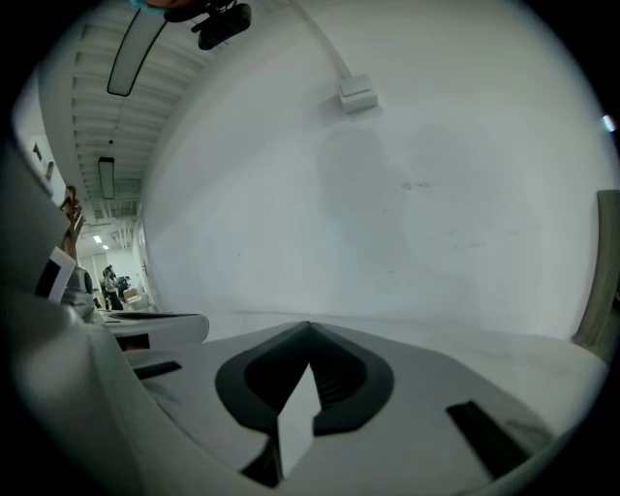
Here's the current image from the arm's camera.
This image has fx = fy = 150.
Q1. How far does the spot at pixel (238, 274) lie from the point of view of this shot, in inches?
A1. 21.1 inches

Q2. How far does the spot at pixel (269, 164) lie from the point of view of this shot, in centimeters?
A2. 40.7 centimeters

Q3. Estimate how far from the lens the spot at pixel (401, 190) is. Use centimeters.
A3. 27.9 centimeters

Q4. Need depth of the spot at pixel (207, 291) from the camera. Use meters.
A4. 0.677 meters

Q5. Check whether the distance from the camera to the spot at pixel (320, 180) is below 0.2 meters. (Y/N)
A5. N

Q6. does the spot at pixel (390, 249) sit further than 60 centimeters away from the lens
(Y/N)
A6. N

